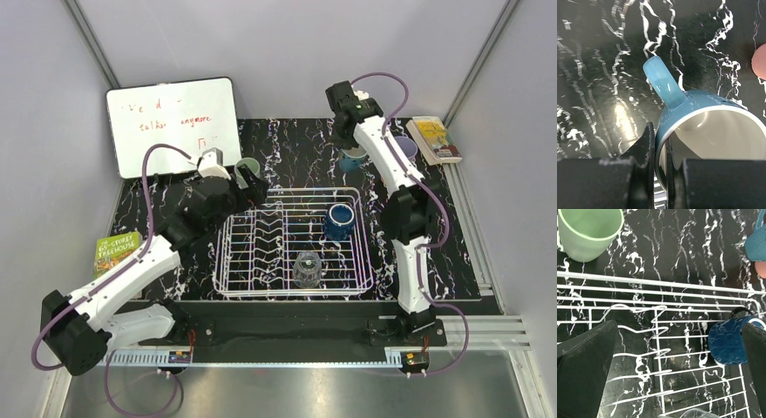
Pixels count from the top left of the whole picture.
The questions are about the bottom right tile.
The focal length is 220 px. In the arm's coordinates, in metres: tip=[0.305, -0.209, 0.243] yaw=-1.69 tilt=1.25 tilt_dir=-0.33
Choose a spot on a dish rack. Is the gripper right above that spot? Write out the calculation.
Dish rack: at (643, 282)
Going straight down, the gripper lands at: (602, 351)
Offset right in the picture ≈ 0.055 m
Offset up in the picture ≈ 0.123 m
Picture right, in the arm's axes = (cos(yaw), sin(yaw)) = (cos(-1.69), sin(-1.69)) = (-0.119, -0.993)
Picture up, in the arm's axes = (-sin(yaw), cos(yaw)) = (0.993, -0.119)
Move = offset right * picture right + offset up * picture up = 0.055 * (-0.119, -0.993) + 0.123 * (0.993, -0.119) = (0.116, -0.069) m
Target = tip + move = (0.305, -0.209) + (0.116, -0.069) = (0.421, -0.278) m
Distance to move = sqrt(0.116^2 + (-0.069)^2) = 0.135 m
Lined up (within 0.02 m)? 0.135 >= 0.02, so no
